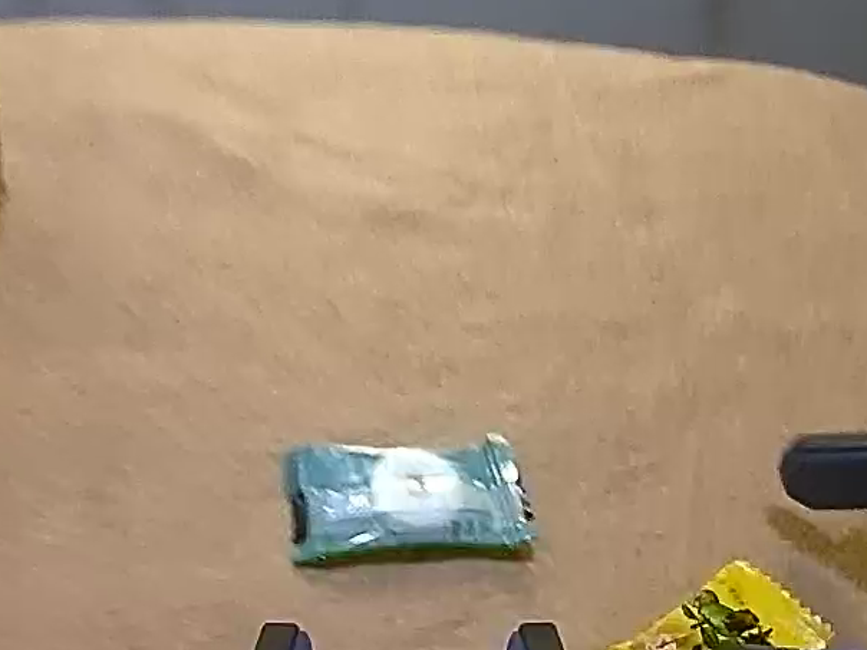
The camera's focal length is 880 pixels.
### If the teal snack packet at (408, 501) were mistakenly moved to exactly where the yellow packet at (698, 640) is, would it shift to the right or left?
right

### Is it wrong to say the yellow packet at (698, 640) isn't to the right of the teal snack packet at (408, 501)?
yes

